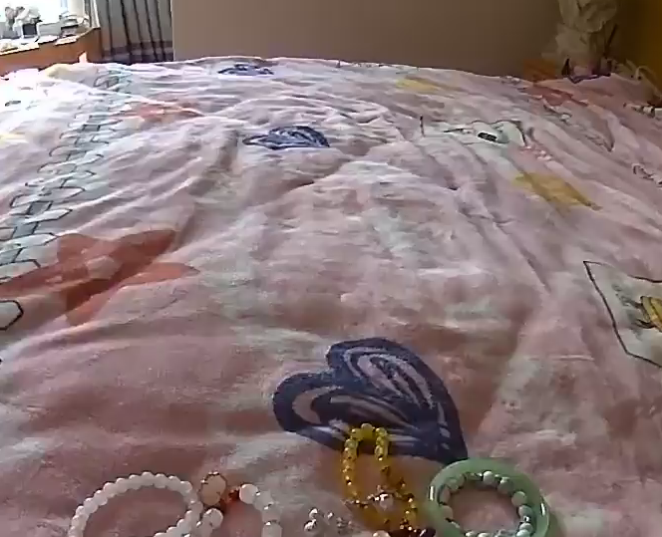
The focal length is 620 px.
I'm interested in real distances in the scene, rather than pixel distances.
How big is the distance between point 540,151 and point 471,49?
3.936 feet

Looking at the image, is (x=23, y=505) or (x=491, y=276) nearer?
(x=23, y=505)

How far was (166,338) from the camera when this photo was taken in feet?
1.35

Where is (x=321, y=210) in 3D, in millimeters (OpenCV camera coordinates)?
(-9, -61, 643)

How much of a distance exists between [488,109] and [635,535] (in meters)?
0.96

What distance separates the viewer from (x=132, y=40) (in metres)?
2.35

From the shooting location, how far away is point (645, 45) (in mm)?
1730

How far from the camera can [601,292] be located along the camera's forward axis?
548 mm

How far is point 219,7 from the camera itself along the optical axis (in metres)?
1.91

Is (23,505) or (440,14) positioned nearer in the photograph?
(23,505)

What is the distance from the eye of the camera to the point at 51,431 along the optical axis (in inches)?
12.82

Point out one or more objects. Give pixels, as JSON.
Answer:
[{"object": "green ring bangle", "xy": [492, 512]}, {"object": "yellow bead bracelet", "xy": [376, 477]}]

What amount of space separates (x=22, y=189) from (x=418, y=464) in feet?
1.82

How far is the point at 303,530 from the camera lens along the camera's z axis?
29.3 cm

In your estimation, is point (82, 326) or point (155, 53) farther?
point (155, 53)

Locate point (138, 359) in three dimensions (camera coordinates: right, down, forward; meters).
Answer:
(-0.127, 0.057, 0.387)

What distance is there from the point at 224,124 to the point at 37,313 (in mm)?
551

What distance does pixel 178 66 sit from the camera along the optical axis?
136.5 centimetres
